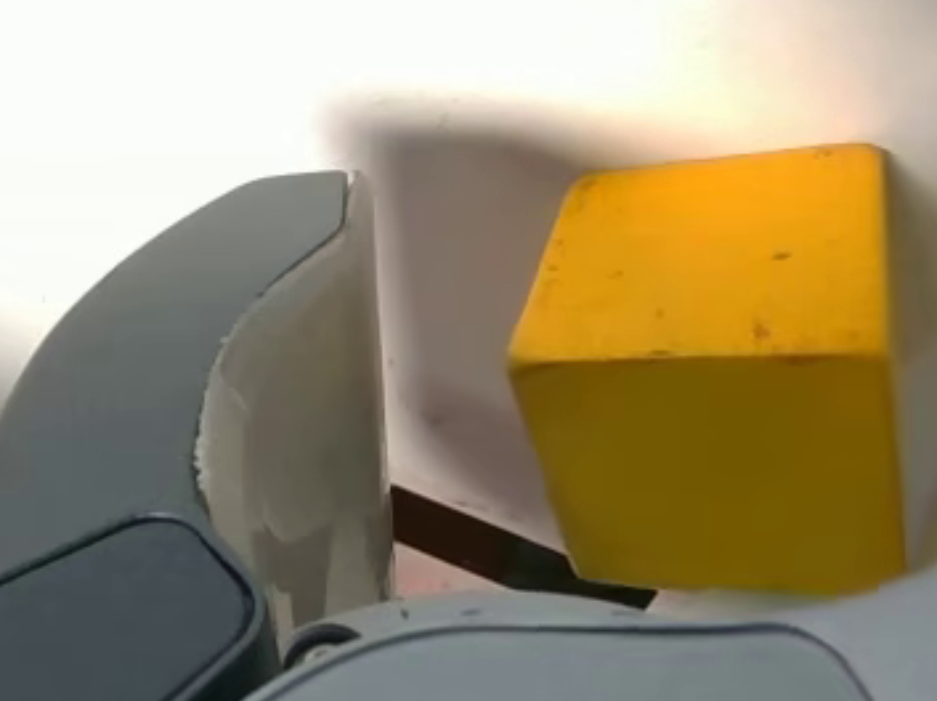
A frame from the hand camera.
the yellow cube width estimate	3.8cm.
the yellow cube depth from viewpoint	10.5cm.
